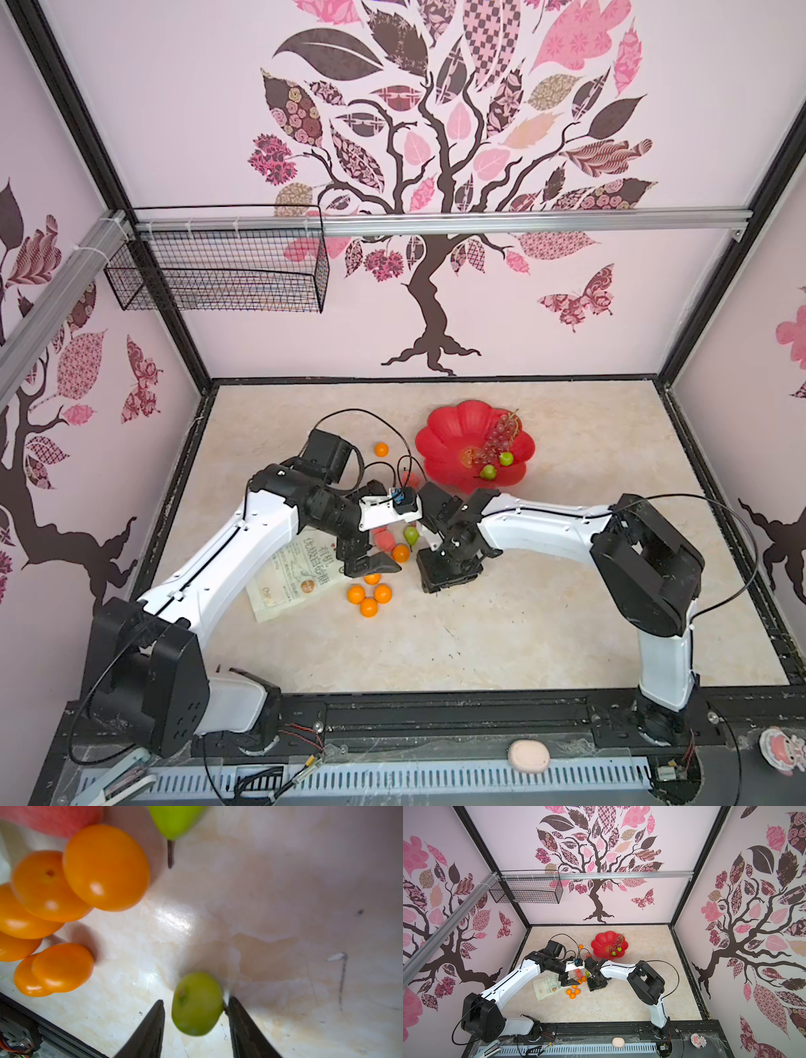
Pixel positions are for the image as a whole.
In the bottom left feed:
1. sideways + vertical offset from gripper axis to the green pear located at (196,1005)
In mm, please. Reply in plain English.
Slide 1 mm to the right and 18 mm up.
